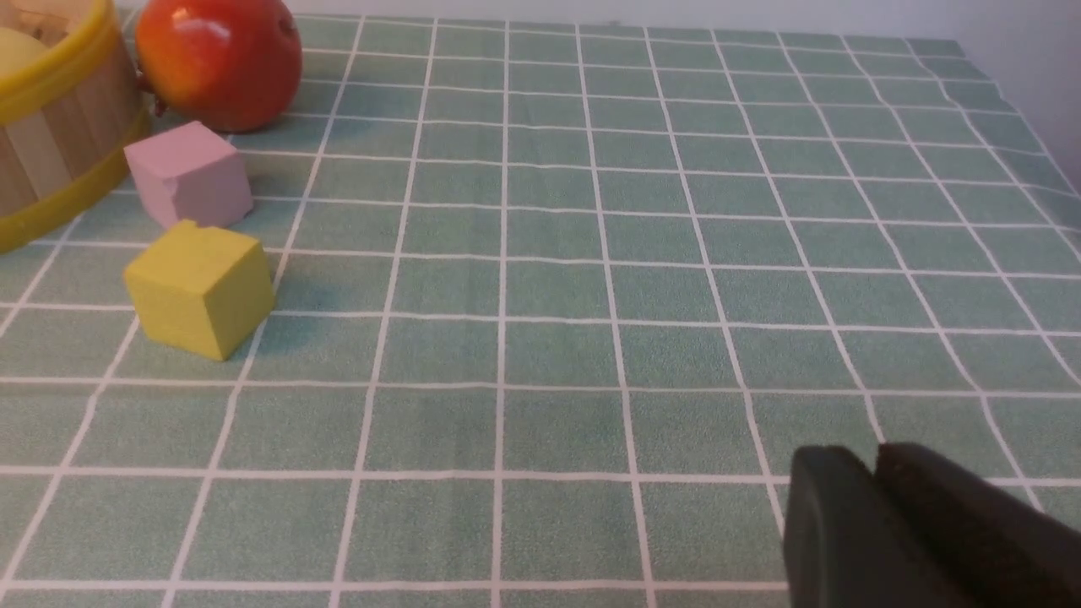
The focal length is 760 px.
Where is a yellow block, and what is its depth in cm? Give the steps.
Position in the image: (200, 290)
Endpoints: (180, 348), (218, 228)
Size in pixels = √((218 - 180)² + (348 - 228)²) = 126 px
True size ≈ 4.8 cm
Distance from the camera = focal length · true size / size in pixels = 760 · 4.8 / 126 = 29.0 cm
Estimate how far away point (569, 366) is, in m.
0.31
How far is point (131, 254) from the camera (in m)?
0.33
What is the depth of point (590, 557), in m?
0.25
